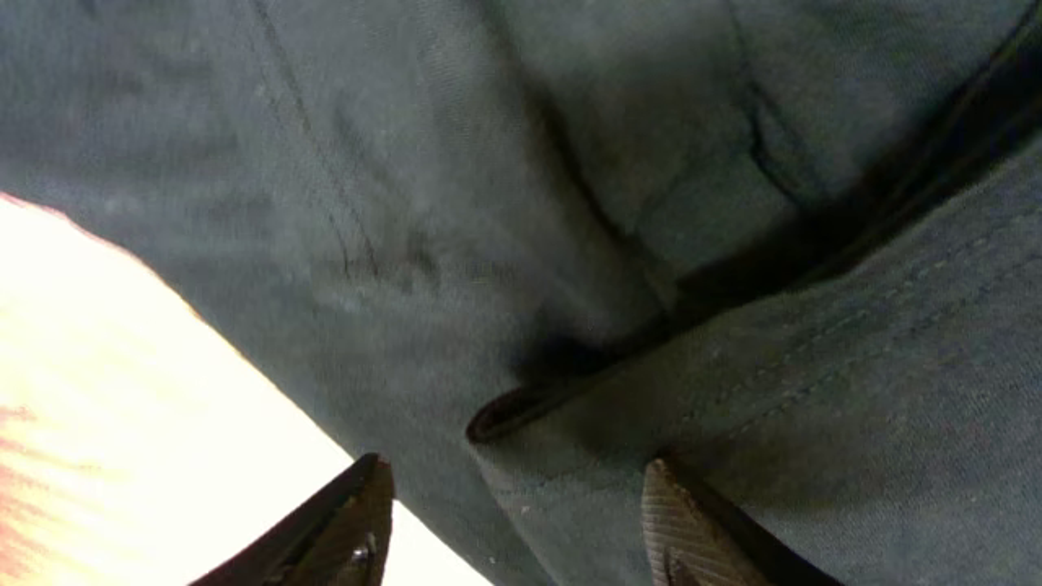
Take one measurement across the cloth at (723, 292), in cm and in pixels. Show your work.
Real size ≈ 20.4 cm
Endpoints: (179, 292), (1029, 292)
Apparent size = 1029 - 179 = 850 px
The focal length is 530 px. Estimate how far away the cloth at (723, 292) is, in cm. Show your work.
Distance from the camera = focal length * real size / apparent size = 530 * 20.4 / 850 = 12.7 cm
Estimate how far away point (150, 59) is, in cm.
13.6
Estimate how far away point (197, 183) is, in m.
0.138
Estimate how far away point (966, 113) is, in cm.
9.8
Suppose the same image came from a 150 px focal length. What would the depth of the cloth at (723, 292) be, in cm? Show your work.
Distance from the camera = focal length * real size / apparent size = 150 * 20.4 / 850 = 3.6 cm
